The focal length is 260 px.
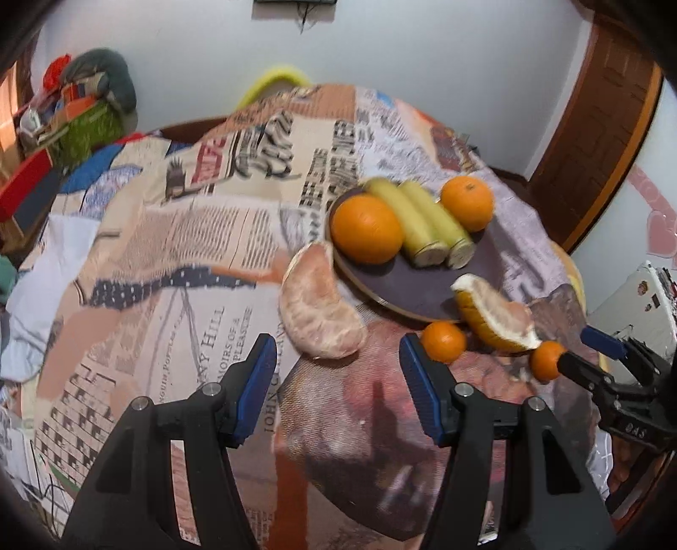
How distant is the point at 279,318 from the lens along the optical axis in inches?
7.19

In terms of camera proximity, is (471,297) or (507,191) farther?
(507,191)

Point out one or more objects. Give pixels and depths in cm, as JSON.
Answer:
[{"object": "peeled pink pomelo wedge", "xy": [318, 306], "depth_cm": 16.9}]

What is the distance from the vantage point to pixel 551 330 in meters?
0.21

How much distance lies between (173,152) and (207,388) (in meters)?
0.89

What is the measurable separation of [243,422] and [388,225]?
0.18 metres

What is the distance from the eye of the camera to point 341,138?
449 mm

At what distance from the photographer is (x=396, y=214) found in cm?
24.1

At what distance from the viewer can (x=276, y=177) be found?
30.9 centimetres

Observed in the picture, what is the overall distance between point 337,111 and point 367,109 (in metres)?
0.08

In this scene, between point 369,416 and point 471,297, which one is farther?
point 471,297

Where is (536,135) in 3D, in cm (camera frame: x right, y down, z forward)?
(169.3, -118.1, 151.0)

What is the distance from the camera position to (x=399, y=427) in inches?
5.59

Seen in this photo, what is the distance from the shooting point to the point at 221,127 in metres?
0.51

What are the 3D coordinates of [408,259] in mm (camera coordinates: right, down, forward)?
(68, -13, 247)

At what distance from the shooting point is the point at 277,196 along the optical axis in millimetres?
269

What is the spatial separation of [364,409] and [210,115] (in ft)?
5.20

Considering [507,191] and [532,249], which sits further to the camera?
[507,191]
